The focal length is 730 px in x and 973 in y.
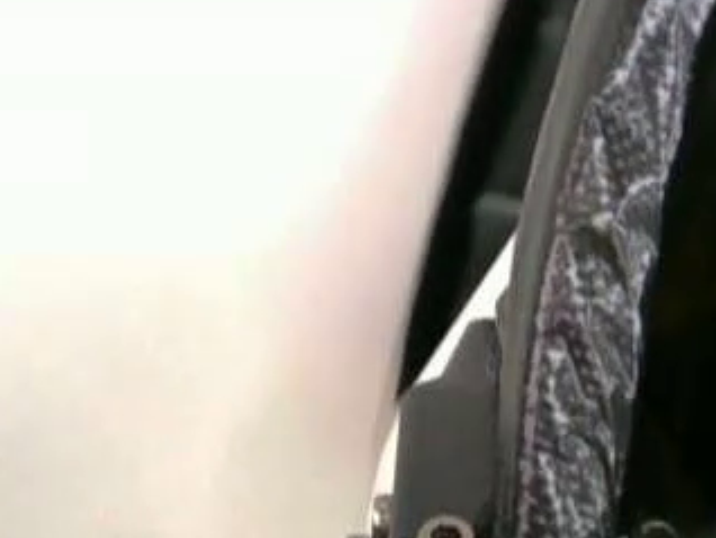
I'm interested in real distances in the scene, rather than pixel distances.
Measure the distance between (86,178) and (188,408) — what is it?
0.360 feet

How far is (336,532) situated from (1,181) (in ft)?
0.803

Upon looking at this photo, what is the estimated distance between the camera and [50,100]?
1.103 feet

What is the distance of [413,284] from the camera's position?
1.327 feet

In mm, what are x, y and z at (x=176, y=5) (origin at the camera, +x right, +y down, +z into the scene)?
(-75, -83, 330)

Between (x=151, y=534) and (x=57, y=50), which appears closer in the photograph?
(x=57, y=50)

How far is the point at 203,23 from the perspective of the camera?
0.334 m

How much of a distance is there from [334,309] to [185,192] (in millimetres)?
90

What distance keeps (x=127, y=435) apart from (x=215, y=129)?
14.4 centimetres

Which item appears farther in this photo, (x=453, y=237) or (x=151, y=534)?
(x=151, y=534)

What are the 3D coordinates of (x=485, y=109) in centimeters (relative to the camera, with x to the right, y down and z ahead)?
(5.9, -5.4, 33.5)

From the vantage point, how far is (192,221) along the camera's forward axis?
0.369 m

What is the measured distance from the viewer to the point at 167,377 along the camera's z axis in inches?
15.77

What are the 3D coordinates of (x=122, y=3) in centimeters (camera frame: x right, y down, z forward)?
(-9.6, -8.2, 32.6)

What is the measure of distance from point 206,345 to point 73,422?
0.253 feet

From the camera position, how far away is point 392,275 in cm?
40.0

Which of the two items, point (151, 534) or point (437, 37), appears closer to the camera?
point (437, 37)

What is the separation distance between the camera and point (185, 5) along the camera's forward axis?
33.0cm

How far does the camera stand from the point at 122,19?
1.077 ft

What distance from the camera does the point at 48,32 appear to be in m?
0.326

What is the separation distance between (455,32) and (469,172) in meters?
0.051
